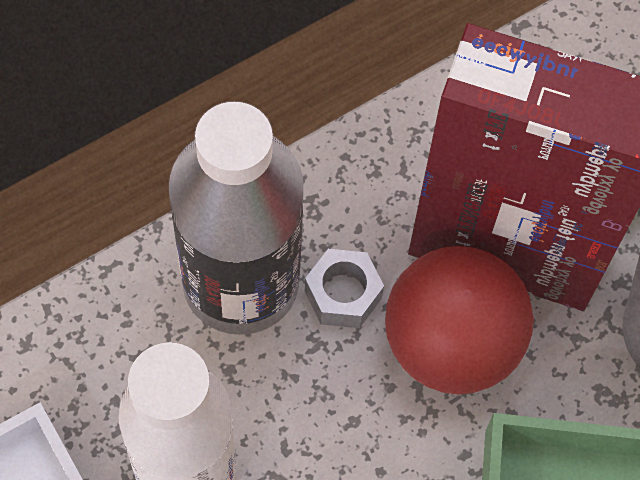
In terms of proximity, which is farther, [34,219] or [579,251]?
[34,219]

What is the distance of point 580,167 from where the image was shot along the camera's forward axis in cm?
61.2

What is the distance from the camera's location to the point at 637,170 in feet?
1.965

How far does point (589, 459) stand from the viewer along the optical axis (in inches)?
27.77

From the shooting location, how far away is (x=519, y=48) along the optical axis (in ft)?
1.991

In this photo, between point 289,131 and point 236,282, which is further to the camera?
point 289,131

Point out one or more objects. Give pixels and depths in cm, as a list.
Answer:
- bottle (176, 418): 56.6 cm

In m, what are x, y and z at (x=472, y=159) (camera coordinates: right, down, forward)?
(0.063, -0.033, 0.636)

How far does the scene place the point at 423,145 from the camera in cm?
76.9

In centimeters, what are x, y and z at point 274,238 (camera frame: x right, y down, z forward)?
(-1.9, -0.1, 63.5)

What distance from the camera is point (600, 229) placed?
654 mm

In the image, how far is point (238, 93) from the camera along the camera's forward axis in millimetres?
1458

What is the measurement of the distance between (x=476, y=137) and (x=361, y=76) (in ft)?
2.818

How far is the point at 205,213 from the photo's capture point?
24.53 inches

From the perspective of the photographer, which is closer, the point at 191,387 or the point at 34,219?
the point at 191,387

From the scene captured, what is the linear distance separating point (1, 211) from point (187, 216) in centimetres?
80.8

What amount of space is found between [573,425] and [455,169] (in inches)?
5.11

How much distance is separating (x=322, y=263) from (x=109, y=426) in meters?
0.124
